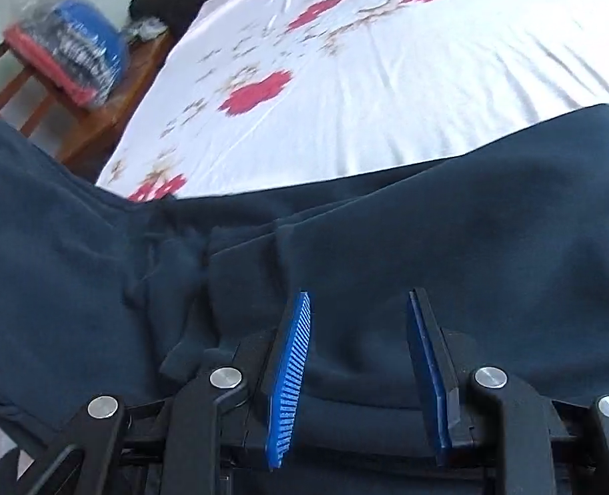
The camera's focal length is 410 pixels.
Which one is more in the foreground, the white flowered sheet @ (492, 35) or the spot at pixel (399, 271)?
the spot at pixel (399, 271)
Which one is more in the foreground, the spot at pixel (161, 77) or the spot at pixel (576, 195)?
the spot at pixel (576, 195)
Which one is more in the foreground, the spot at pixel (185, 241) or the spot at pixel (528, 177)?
the spot at pixel (528, 177)
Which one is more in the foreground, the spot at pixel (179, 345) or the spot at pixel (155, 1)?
the spot at pixel (179, 345)
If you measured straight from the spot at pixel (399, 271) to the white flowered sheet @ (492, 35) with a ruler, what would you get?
302 millimeters
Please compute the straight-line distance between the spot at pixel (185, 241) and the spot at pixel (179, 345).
94 millimeters
